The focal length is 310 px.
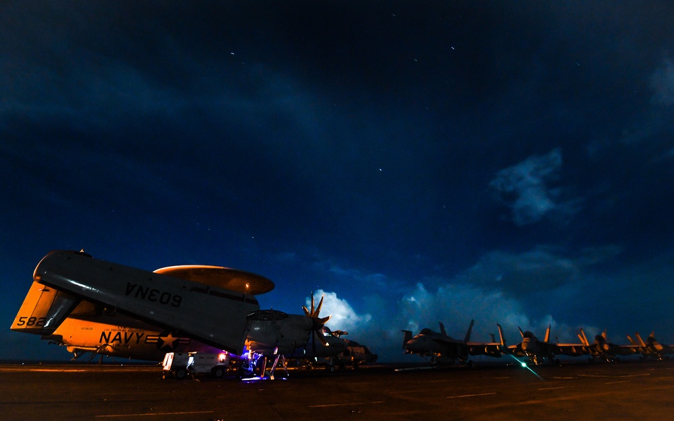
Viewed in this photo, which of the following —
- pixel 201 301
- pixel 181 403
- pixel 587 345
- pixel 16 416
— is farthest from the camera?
pixel 587 345

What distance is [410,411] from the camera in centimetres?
970

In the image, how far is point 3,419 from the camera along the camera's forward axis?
7770 mm

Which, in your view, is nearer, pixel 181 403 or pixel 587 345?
pixel 181 403

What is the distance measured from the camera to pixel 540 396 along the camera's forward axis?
13.6 meters

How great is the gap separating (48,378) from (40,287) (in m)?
5.64

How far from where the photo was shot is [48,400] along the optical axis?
34.1ft

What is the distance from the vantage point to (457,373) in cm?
2798

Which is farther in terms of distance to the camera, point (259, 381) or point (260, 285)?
point (260, 285)

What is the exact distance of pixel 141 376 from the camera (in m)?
21.0

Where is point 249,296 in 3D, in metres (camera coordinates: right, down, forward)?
(-6.85, 6.71, 24.34)

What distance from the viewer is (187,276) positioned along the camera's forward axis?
27438 mm

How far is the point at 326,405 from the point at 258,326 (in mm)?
13997

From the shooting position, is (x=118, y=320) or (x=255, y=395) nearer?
(x=255, y=395)

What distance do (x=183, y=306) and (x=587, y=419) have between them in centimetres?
2167

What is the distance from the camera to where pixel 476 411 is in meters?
9.88

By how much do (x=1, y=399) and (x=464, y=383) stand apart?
68.8ft

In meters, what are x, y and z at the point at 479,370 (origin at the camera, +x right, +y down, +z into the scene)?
(14.93, 16.80, 32.75)

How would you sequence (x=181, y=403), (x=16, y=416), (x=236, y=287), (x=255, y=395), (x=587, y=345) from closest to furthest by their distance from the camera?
(x=16, y=416) → (x=181, y=403) → (x=255, y=395) → (x=236, y=287) → (x=587, y=345)

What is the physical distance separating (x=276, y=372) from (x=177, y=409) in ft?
66.2

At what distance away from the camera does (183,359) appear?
19031 millimetres

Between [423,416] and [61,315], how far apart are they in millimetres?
22304

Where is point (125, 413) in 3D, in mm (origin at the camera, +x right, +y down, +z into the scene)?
(-5829, 5598, 8602)
